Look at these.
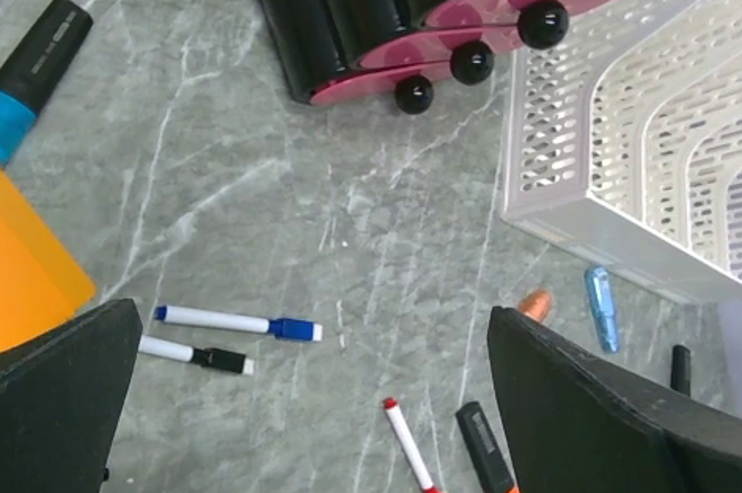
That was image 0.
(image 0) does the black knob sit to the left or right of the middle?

right

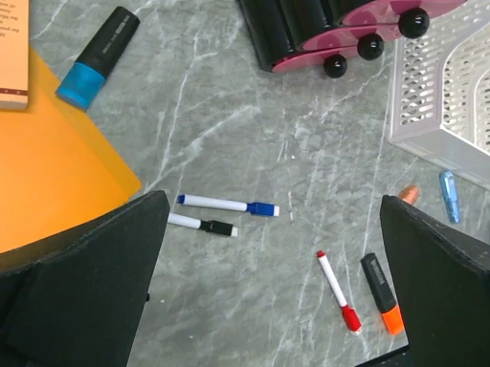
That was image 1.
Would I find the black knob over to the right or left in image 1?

right

